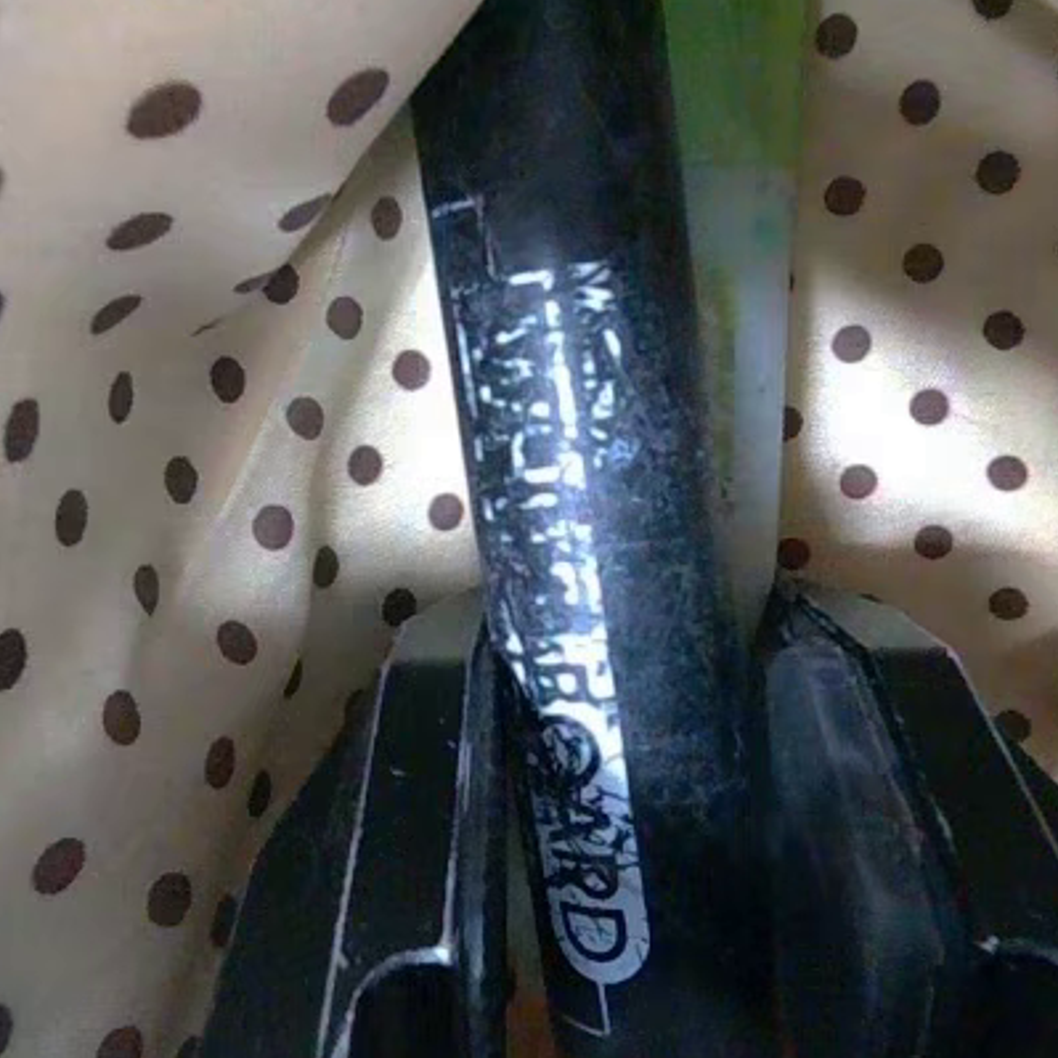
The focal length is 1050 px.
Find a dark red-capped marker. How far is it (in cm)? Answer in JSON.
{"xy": [547, 107], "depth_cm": 7.6}
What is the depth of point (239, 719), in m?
0.10
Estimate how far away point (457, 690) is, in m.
0.07
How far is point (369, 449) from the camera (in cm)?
10.1
